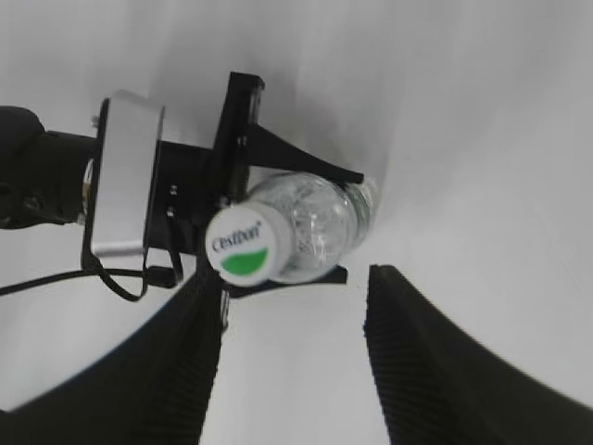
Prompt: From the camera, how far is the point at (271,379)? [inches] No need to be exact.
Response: about 15 inches

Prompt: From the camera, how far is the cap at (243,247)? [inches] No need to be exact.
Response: about 7 inches

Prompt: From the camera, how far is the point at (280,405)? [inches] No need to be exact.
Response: about 15 inches

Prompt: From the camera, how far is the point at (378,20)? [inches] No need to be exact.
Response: about 13 inches

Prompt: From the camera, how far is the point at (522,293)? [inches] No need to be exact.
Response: about 12 inches

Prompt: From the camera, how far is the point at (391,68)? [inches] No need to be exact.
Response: about 13 inches

